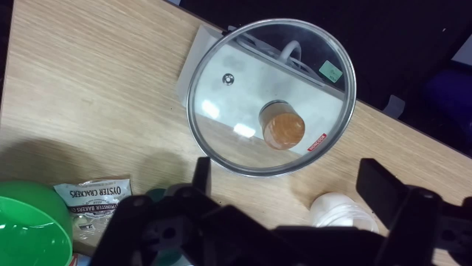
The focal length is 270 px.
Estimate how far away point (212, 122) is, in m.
0.36
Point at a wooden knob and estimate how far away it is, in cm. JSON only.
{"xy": [282, 124], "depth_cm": 22.7}
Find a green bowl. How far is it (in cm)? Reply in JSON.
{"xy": [35, 220], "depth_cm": 39.7}
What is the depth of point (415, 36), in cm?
112.3
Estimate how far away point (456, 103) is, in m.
1.10
